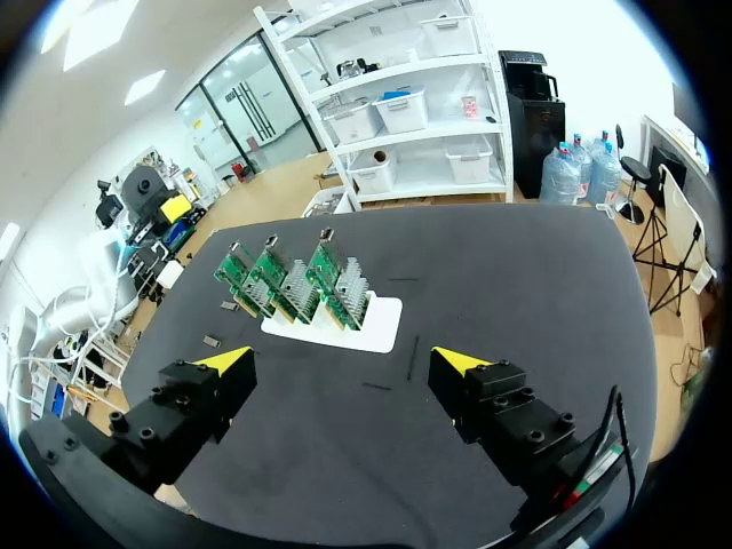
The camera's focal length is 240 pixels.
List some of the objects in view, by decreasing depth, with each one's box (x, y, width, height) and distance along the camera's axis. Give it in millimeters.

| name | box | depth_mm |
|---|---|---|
| white storage shelf | [358, 157, 149, 45] | 1559 |
| clear plastic storage bin | [348, 148, 49, 46] | 1535 |
| clear plastic storage bin | [323, 100, 60, 44] | 1270 |
| clear plastic storage bin | [444, 135, 49, 49] | 1201 |
| clear plastic storage bin | [373, 86, 55, 48] | 1113 |
| white plastic holder | [261, 291, 142, 62] | 303 |
| small grey metal piece | [280, 260, 39, 57] | 299 |
| small grey metal piece | [336, 257, 33, 70] | 265 |
| green circuit board | [307, 229, 53, 102] | 236 |

